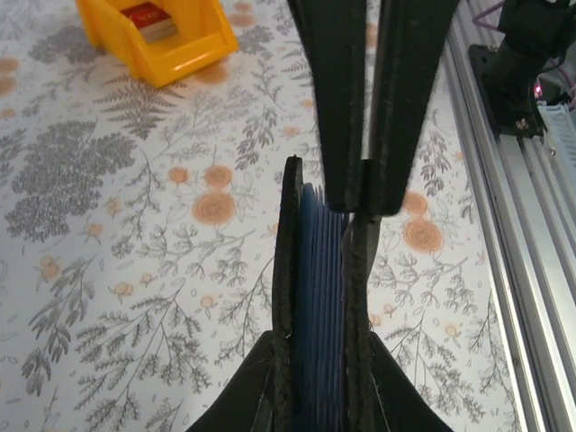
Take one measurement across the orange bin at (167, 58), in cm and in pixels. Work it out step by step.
True span: about 19.1 cm
Edges: (91, 43), (237, 43)
Apparent span = 237 - 91 = 146 px
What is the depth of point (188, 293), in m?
0.317
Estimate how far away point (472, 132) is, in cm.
48.8
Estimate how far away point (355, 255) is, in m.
0.073
